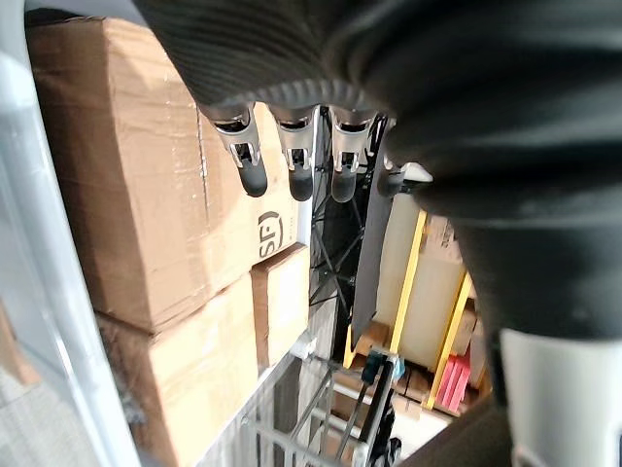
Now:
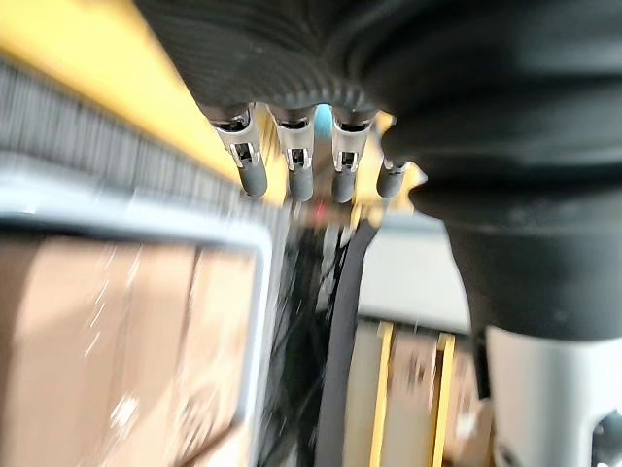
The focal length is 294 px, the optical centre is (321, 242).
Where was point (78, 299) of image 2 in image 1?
[167, 80]
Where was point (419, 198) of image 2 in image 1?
on the gripper
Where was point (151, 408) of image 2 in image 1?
[239, 209]
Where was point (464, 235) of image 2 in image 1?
on the gripper
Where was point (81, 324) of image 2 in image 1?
[174, 110]
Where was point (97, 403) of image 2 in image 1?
[200, 192]
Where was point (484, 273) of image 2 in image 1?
on the gripper
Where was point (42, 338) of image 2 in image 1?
[146, 114]
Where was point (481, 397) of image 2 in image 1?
on the gripper
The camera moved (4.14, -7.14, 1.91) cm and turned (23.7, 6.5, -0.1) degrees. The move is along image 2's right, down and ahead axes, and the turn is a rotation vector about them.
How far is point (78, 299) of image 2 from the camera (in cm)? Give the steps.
Match in image 1: (167, 80)
Lens distortion: small
With the camera's turn undone = (167, 80) rotated by (-23.7, -6.5, 0.1) degrees = (145, 210)
Disparity in y = 210 - 299 = -89 px
Pixels from centre = 210 - 242 = -32 px
Depth = (focal length * move down - pixels from centre * move ahead) / disparity = (294 * (-7.14) - (-32) * 1.91) / (-89) = (-2099.16 - (-61.12)) / (-89) = -2038.04 / (-89) = 22.9 cm
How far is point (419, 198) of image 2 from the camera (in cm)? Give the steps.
Match in image 1: it moves with the camera, so can't triangulate
Estimated depth ≈ 6.6 cm
